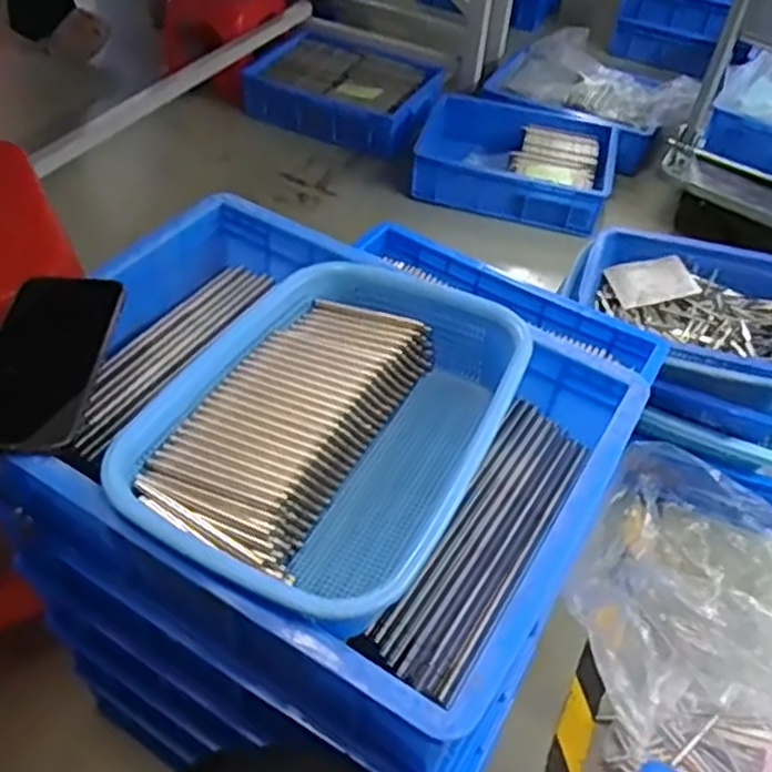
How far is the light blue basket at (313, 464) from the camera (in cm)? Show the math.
Edge pixels: (396, 270), (231, 582)
Physical size ≈ 25.1 cm
Apparent size = √((396 - 231)² + (582 - 270)²) = 353 px
Focal length ≈ 760 px
Depth = focal length × physical size / apparent size = 760 × 25.1 / 353 = 54.0 cm
